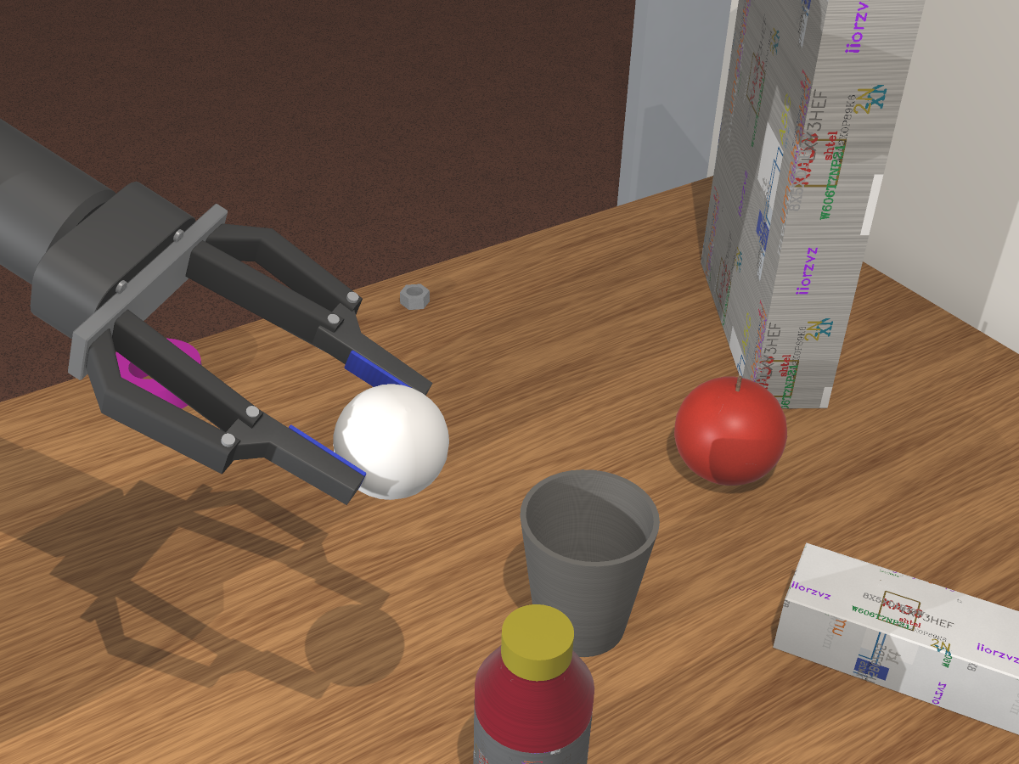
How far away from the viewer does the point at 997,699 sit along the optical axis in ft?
1.921

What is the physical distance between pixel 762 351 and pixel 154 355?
1.495 ft

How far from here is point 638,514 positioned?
0.616 m

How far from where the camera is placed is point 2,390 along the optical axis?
6.835 ft

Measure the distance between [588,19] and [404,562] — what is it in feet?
10.453

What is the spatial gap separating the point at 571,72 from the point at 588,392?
262.2 cm

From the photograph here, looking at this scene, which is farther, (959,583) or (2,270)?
(2,270)

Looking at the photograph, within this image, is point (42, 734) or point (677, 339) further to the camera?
point (677, 339)

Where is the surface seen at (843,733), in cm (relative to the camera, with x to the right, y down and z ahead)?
(16.7, 17.6, 59.1)

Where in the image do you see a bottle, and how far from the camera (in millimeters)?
(533, 693), 488 millimeters

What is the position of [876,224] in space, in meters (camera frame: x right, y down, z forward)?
(0.289, -0.124, 0.932)

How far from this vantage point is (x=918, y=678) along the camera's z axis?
60.1 centimetres

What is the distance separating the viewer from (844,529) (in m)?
0.708

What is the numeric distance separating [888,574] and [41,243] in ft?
1.465

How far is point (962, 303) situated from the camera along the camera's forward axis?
887mm

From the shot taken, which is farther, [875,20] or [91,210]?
[875,20]

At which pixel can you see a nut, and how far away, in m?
(414, 296), 0.880 m

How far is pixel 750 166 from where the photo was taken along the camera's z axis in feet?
2.602

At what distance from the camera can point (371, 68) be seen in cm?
326.8
